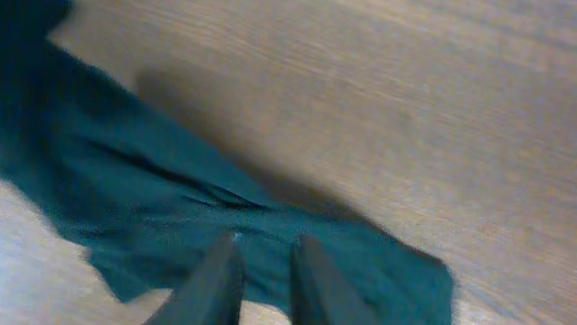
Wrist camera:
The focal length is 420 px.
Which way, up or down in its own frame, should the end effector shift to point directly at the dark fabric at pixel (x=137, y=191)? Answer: down
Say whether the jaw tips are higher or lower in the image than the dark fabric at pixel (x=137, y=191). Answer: Lower
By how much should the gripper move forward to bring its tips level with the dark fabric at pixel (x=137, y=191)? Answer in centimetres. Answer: 26
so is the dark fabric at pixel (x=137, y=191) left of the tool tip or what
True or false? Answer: True
